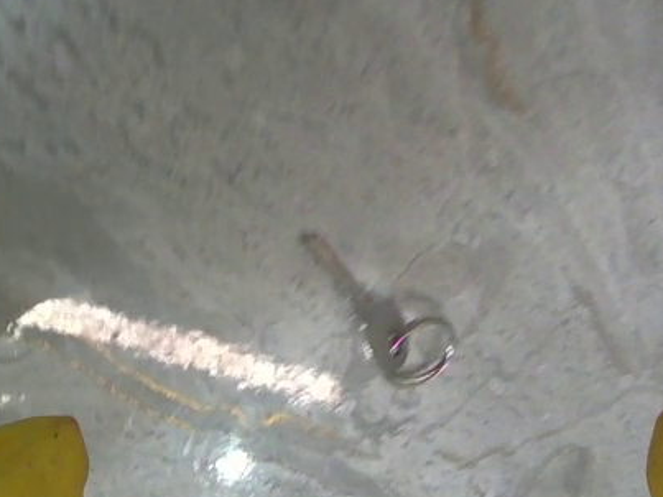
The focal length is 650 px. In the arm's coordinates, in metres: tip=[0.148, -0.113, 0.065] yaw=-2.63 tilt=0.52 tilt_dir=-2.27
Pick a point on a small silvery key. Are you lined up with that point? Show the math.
Small silvery key: at (364, 306)
Spot straight below the gripper: (242, 305)
Offset right in the image ~ 0.031 m
Offset up in the image ~ -0.007 m
Image right, in the arm's axes = (cos(yaw), sin(yaw)) = (cos(-2.63), sin(-2.63)) = (-0.872, -0.490)
Image up, in the arm's axes = (-sin(yaw), cos(yaw)) = (0.490, -0.872)
Move = offset right * image right + offset up * image up = 0.031 * (-0.872, -0.490) + (-0.007) * (0.490, -0.872) = (-0.030, -0.009) m
Target = tip + move = (0.148, -0.113) + (-0.030, -0.009) = (0.118, -0.122) m
Length of the move = sqrt((-0.030)**2 + (-0.009)**2) = 0.031 m
Lined up (within 0.02 m)? 0.031 >= 0.02, so no
